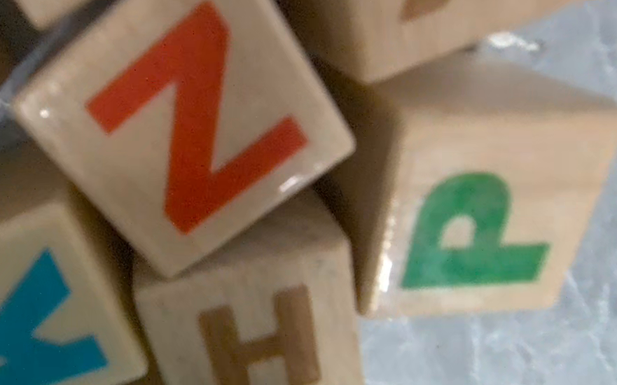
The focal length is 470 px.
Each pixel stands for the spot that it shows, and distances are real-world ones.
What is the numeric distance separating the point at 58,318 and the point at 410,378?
0.309 ft

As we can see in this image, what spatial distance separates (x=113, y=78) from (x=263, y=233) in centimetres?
2.9

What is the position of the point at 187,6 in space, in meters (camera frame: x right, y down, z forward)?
(-0.012, -0.017, 0.045)

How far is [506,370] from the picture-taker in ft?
0.44

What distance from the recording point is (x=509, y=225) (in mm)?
70

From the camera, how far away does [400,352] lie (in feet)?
0.40

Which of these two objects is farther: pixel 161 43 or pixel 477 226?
pixel 477 226

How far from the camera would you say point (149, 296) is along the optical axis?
0.193 ft

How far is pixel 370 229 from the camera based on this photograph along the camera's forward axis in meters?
0.07

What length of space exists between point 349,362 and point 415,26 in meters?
0.04

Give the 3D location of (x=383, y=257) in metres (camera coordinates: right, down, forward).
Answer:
(0.009, 0.008, 0.067)

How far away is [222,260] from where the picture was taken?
0.06 metres

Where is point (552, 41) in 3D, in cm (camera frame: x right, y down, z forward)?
(4.0, -2.5, 9.6)

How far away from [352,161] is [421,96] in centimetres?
1.2

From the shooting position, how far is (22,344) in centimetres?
5.6

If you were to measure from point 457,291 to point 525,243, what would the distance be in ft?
0.03

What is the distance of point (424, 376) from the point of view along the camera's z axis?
5.06 inches

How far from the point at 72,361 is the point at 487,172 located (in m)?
0.06

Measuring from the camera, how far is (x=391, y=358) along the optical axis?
12.3 cm
